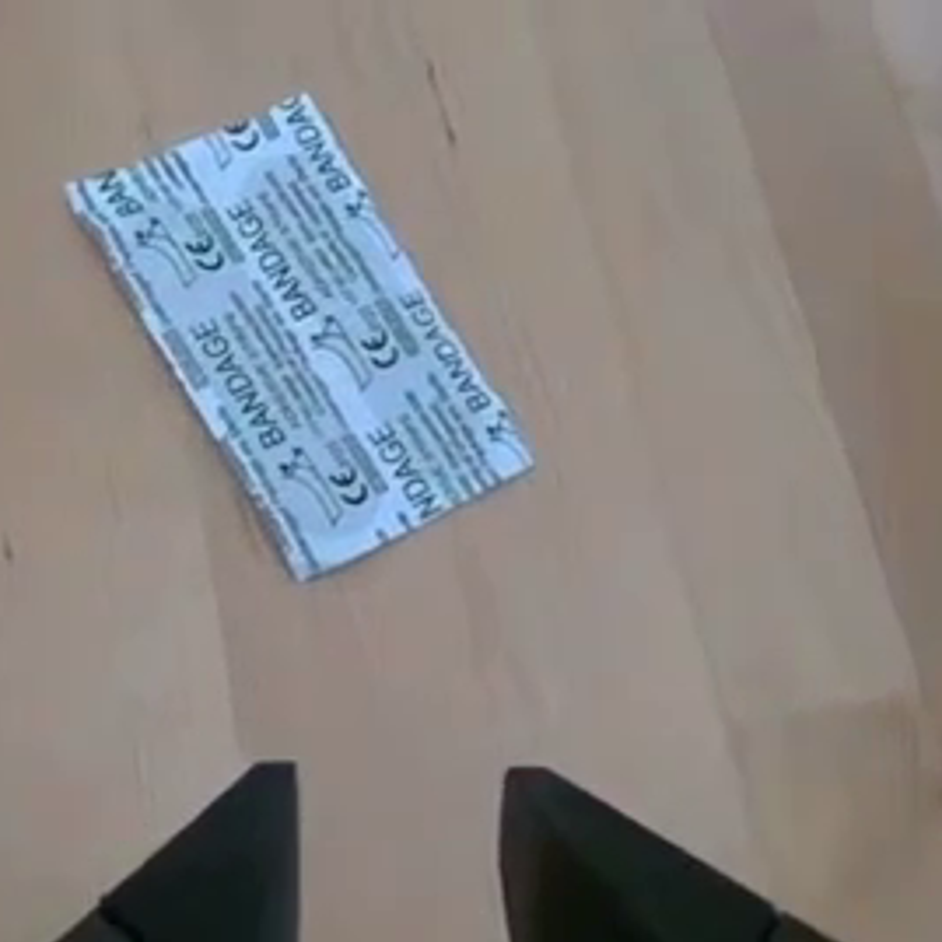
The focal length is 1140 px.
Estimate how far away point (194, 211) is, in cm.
22.3
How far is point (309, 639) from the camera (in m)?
0.202
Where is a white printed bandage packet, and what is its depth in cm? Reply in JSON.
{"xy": [337, 386], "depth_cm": 21.9}
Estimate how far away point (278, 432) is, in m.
0.211
